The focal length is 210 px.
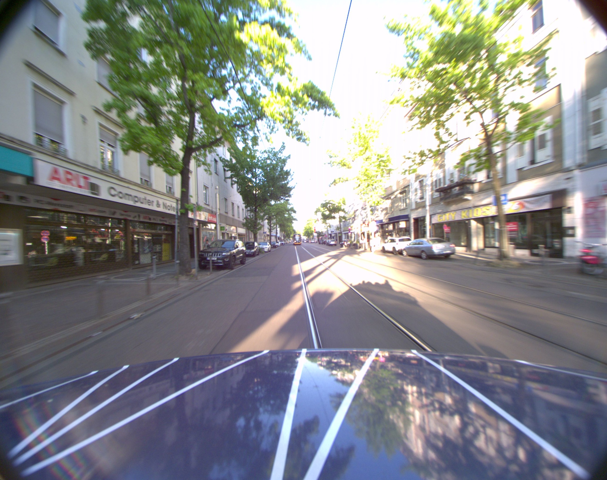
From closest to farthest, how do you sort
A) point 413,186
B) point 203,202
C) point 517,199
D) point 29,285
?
point 29,285
point 517,199
point 203,202
point 413,186

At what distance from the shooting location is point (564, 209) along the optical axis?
35.4 feet

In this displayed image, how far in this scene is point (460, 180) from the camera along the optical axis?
59.6ft

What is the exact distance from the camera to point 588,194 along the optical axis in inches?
397

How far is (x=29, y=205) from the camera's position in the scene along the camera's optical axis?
23.9 ft

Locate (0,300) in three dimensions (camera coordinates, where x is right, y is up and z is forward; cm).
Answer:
(-910, -173, 637)

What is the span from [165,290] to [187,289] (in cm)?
70

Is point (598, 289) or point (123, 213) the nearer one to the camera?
point (598, 289)

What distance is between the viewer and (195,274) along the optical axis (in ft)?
32.8

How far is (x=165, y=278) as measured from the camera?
390 inches

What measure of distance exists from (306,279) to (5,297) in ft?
31.7

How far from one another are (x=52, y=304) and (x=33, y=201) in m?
4.14

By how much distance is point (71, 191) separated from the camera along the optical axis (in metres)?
6.96

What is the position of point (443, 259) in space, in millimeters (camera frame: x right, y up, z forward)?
(9392, -1156, 14396)

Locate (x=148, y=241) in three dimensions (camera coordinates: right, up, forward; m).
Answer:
(-10.14, 0.05, 13.86)

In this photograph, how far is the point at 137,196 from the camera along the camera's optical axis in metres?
9.95

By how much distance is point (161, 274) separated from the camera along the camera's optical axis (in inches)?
431

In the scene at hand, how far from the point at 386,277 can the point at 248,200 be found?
78.9ft

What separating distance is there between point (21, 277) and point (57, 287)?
1114mm

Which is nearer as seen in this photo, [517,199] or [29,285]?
[29,285]

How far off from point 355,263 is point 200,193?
16365 millimetres

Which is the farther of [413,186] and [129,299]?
[413,186]

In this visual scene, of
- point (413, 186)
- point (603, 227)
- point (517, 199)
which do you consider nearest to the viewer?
point (603, 227)
